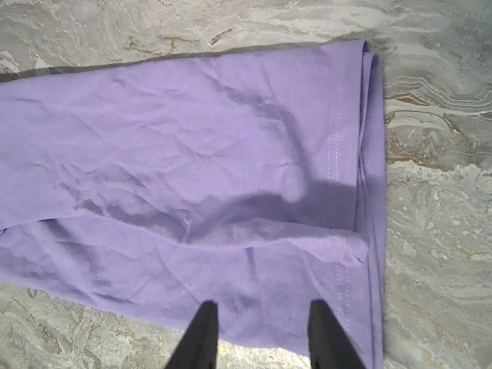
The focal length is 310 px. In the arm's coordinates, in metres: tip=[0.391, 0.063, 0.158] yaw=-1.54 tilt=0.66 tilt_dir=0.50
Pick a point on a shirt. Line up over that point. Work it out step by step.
Shirt: at (134, 167)
Spot straight below the gripper: (331, 240)
Error right in the picture: about -0.191 m
Error up in the picture: about 0.050 m
Picture right, in the arm's axes = (cos(yaw), sin(yaw)) = (cos(-1.54), sin(-1.54)) = (0.031, -1.000)
Picture up, in the arm's axes = (-sin(yaw), cos(yaw)) = (1.000, 0.031)
Move = error right * picture right + error up * picture up = -0.191 * (0.031, -1.000) + 0.050 * (1.000, 0.031) = (0.044, 0.193) m
New position = tip + move = (0.391, 0.063) + (0.044, 0.193) = (0.435, 0.256) m
Distance to move = sqrt(0.044^2 + 0.193^2) = 0.198 m
Already lined up (within 0.02 m)? 0.198 >= 0.02, so no
